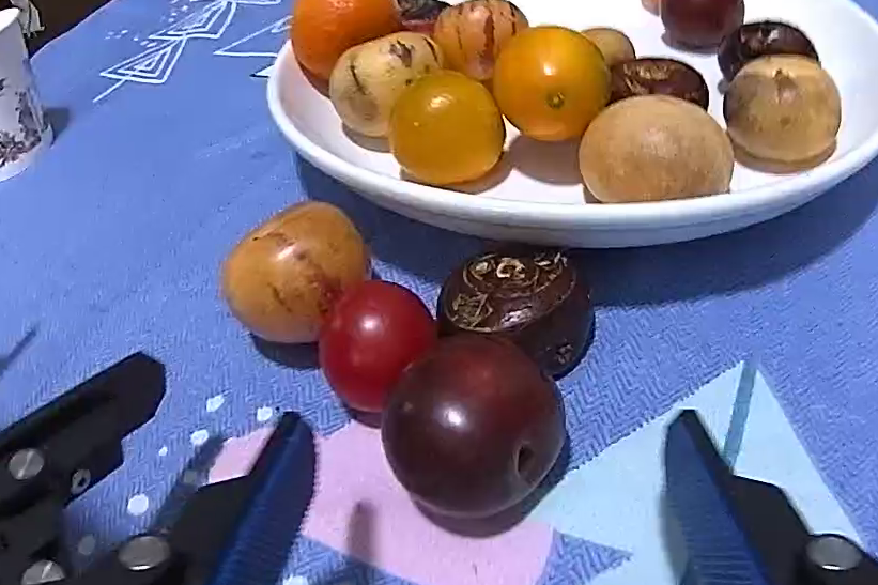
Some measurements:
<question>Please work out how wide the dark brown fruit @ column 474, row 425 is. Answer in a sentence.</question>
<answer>It's about 3.8cm across.</answer>
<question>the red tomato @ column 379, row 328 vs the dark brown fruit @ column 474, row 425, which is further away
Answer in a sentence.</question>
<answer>That would be the red tomato.</answer>
